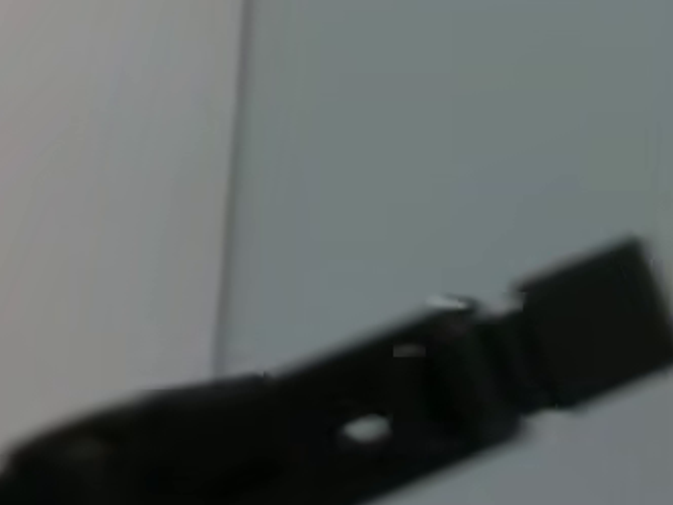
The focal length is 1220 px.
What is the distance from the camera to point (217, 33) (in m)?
0.76

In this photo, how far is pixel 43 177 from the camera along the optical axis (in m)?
0.72

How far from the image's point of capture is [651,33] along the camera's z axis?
51.1 centimetres

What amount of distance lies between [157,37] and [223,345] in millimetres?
190

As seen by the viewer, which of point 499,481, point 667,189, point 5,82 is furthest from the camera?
point 5,82

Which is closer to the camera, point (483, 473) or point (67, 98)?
point (483, 473)

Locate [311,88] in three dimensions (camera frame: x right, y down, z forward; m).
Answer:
(-0.015, -0.094, 0.701)

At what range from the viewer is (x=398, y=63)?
2.106ft

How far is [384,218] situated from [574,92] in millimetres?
142

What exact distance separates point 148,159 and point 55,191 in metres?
0.06

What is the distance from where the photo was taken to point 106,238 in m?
0.74

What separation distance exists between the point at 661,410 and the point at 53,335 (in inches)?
14.67

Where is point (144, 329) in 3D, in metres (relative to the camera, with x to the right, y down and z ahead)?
(-0.112, 0.045, 0.753)

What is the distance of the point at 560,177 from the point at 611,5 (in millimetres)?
80

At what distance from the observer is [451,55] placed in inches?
23.99

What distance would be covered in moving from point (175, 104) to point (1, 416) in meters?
0.20

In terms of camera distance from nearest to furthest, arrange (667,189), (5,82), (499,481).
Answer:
(667,189), (499,481), (5,82)

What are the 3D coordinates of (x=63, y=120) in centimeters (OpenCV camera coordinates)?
(-15.5, -7.6, 72.3)

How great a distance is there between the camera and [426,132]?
62.1cm

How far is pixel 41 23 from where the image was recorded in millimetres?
714

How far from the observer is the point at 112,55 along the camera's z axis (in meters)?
0.73

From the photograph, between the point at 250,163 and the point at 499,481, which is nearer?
the point at 499,481
